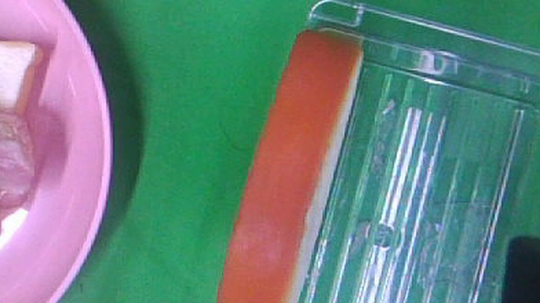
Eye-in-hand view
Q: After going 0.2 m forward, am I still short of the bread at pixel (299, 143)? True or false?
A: False.
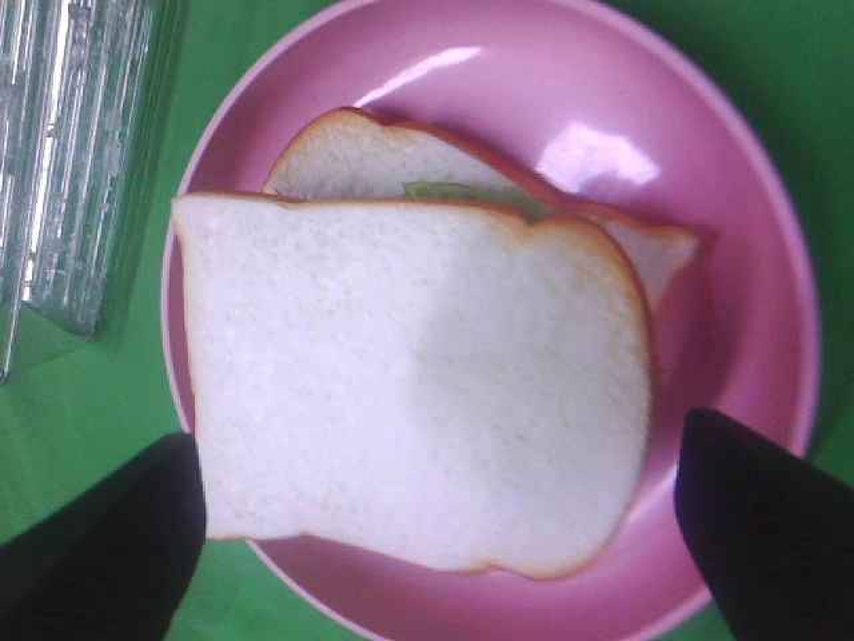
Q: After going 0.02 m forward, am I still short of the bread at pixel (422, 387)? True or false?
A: True.
